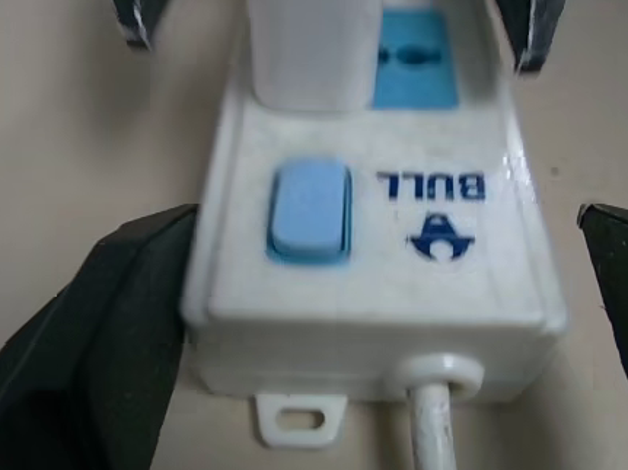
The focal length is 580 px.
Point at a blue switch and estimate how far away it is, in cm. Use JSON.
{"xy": [309, 207], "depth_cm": 8.9}
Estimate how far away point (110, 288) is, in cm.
7.7
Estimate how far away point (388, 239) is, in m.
0.09
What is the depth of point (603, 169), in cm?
14.2
